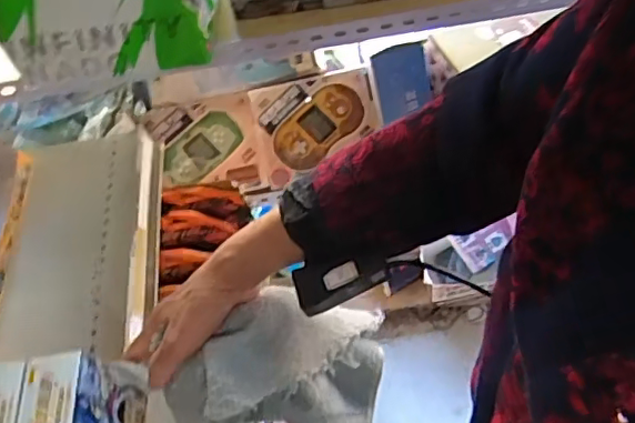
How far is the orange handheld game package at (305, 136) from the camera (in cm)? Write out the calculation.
Opposite edges: (259, 140), (377, 114)
Real size ~ 17.2 cm
Apparent size = sqrt((377 - 259)**2 + (140 - 114)**2) = 121 px
Focal length ~ 620 px
Depth = focal length * real size / apparent size = 620 * 17.2 / 121 = 88.1 cm
